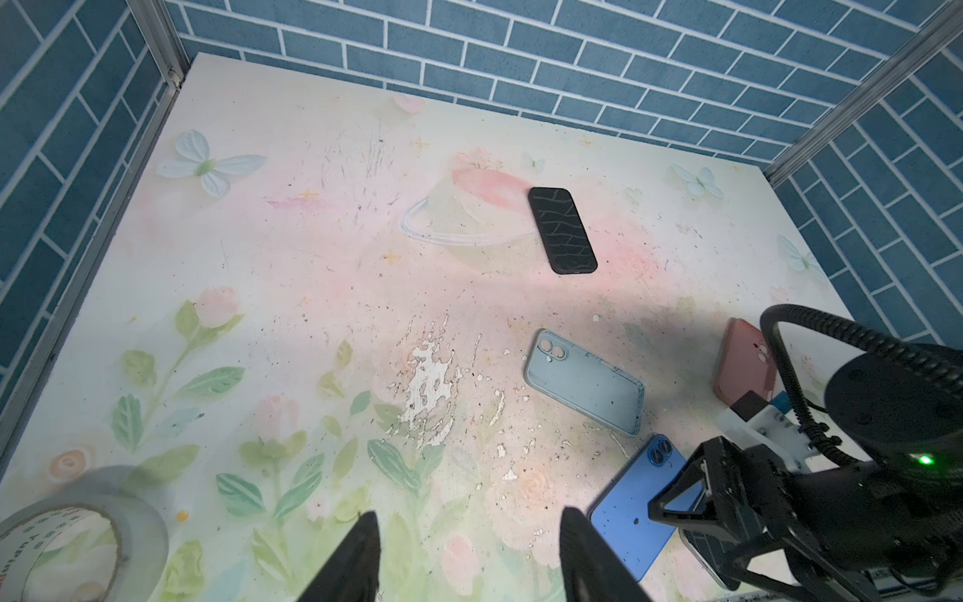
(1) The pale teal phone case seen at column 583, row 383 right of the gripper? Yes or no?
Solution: Yes
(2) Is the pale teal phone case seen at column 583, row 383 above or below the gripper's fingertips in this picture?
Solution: Above
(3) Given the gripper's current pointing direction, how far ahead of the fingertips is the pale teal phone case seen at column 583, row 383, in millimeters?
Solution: 280
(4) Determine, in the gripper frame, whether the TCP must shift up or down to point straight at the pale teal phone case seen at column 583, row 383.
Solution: down
